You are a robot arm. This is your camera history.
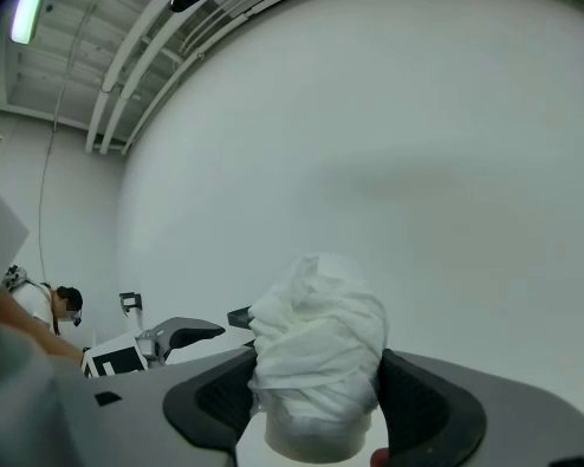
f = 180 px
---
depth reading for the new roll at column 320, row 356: 7.5 cm
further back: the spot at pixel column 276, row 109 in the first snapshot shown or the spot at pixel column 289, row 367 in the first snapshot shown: the spot at pixel column 276, row 109 in the first snapshot shown
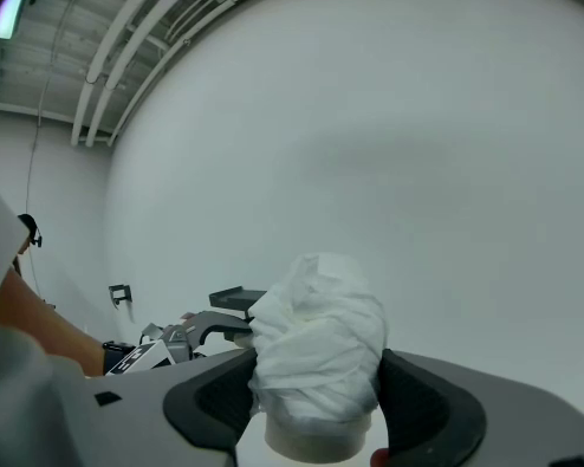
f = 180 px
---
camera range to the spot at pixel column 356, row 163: 28.7 cm
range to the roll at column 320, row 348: 7.6 cm
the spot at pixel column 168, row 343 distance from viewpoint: 16.9 cm
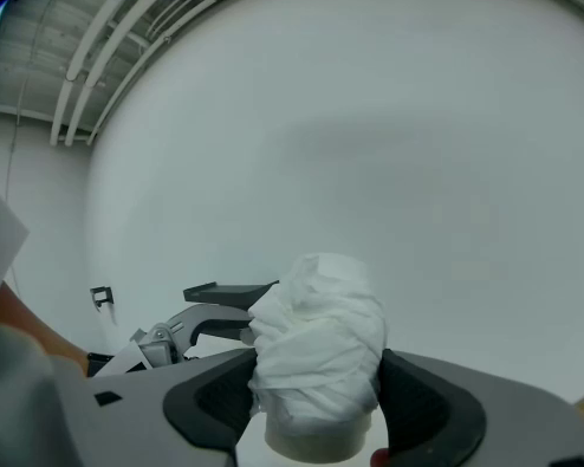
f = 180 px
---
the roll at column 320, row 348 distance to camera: 7.6 cm
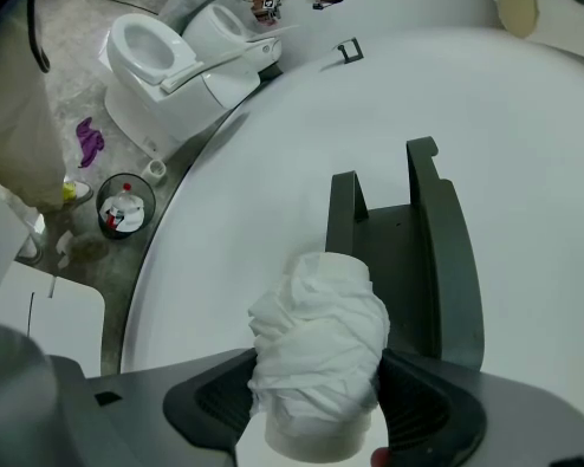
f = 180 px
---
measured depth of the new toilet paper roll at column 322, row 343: 6.4 cm
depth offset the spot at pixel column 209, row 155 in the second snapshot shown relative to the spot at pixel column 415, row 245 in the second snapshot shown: 24.9 cm
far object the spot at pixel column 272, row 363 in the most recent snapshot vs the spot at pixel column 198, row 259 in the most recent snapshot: the spot at pixel column 198, row 259 in the most recent snapshot
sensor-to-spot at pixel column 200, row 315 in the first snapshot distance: 46.9 cm
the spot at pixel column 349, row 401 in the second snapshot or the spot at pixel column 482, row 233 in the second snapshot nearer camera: the spot at pixel column 349, row 401 in the second snapshot
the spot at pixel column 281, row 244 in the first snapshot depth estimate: 36.2 cm
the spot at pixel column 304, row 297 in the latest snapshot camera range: 7.5 cm
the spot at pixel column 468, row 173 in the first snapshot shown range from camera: 20.7 cm
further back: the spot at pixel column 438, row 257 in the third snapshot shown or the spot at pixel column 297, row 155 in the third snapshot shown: the spot at pixel column 297, row 155 in the third snapshot shown
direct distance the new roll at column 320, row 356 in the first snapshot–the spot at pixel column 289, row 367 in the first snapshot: 1.8 cm
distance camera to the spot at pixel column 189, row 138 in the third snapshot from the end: 56.1 cm
